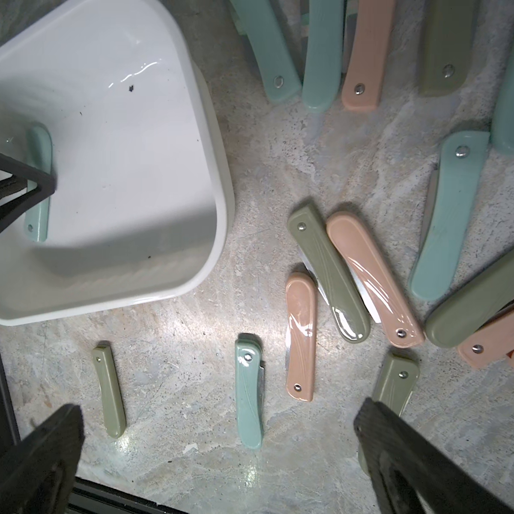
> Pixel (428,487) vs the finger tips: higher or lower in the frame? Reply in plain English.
Pixel (428,487) is lower in the frame.
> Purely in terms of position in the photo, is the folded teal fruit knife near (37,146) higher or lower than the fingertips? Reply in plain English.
In the photo, the folded teal fruit knife near (37,146) appears higher than the fingertips.
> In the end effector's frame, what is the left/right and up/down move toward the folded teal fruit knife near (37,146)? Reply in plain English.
155 mm left and 54 mm up should do it.
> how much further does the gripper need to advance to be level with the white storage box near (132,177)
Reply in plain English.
172 mm ahead.
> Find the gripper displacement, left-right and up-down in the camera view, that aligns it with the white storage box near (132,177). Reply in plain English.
68 mm left and 35 mm up, then it's aligned.
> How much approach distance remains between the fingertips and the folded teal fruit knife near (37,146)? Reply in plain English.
196 mm.
